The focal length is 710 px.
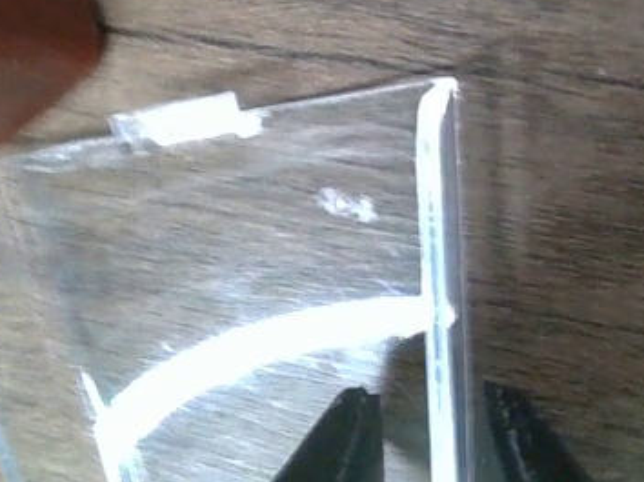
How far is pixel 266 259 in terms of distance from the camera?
106mm

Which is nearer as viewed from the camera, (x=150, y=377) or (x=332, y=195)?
(x=332, y=195)

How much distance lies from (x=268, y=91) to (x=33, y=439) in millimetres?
77

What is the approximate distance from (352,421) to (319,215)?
0.03 meters

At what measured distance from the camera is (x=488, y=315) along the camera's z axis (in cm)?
9.5

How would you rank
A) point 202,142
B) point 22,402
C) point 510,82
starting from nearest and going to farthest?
point 510,82, point 202,142, point 22,402

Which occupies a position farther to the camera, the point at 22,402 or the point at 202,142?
the point at 22,402

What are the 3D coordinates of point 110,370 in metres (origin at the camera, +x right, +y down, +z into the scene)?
(-0.034, 0.021, 0.123)

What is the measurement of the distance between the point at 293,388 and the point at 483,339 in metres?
0.03

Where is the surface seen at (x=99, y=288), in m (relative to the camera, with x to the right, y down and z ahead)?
(-0.035, 0.007, 0.120)

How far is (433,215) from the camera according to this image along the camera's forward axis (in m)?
0.09

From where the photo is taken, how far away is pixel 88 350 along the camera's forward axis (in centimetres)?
12.4

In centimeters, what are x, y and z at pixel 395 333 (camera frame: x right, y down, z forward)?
(1.1, 1.3, 10.1)

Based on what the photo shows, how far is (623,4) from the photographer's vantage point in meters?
0.08

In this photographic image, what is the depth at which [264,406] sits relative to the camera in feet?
0.37

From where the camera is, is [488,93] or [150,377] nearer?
[488,93]

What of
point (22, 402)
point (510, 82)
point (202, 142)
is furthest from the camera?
point (22, 402)

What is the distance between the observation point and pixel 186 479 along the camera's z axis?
12.2cm

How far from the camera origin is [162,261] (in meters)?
0.11

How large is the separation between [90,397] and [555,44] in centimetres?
9.4

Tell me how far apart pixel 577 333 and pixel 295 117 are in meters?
0.05

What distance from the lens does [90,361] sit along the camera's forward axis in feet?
0.41
